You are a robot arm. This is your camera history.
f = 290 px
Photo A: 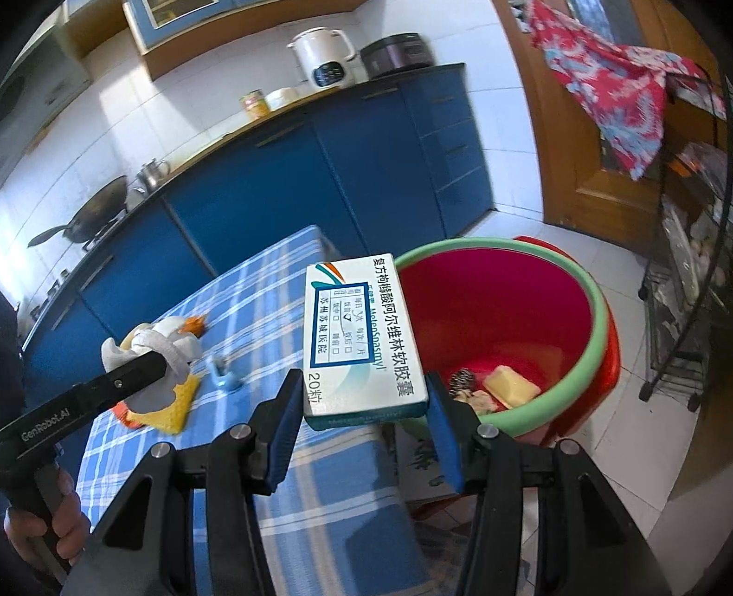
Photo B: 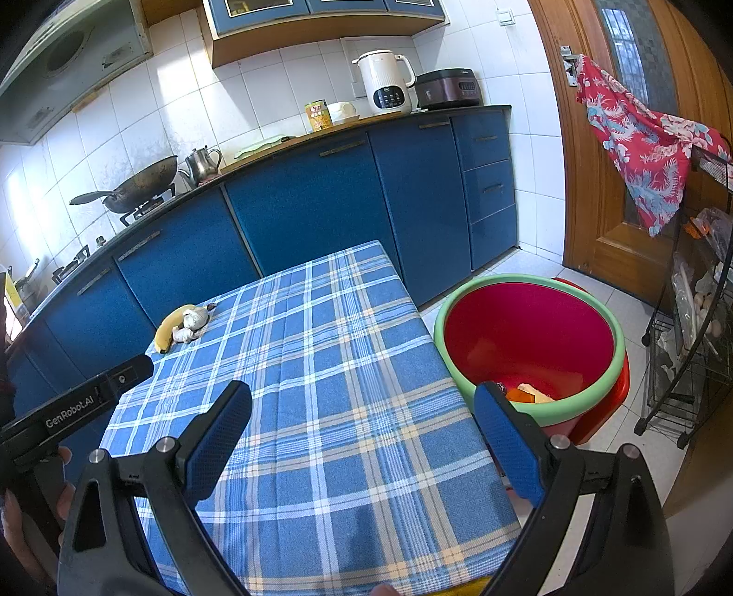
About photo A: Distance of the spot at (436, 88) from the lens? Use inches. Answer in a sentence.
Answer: The spot at (436, 88) lies at roughly 35.1 inches from the camera.
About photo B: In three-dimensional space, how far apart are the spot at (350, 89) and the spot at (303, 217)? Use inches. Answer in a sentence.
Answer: As the crow flies, the spot at (350, 89) to the spot at (303, 217) is 34.3 inches.
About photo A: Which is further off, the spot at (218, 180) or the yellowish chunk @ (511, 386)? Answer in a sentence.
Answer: Of the spot at (218, 180) and the yellowish chunk @ (511, 386), the more remote from the camera is the spot at (218, 180).
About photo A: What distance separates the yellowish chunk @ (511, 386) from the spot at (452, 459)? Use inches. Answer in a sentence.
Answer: In the real scene, the yellowish chunk @ (511, 386) and the spot at (452, 459) are separated by 15.4 inches, point to point.
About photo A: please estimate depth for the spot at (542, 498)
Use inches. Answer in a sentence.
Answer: The distance between the lens and the spot at (542, 498) is 2.2 inches.
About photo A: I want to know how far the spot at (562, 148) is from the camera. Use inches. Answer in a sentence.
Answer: Looking through the camera, the spot at (562, 148) is about 31.5 inches away.
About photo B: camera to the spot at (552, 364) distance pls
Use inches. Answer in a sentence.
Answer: Along the camera's viewing axis, the spot at (552, 364) is 16.1 inches out.
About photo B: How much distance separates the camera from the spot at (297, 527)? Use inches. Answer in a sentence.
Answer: The distance between the lens and the spot at (297, 527) is 6.6 inches.
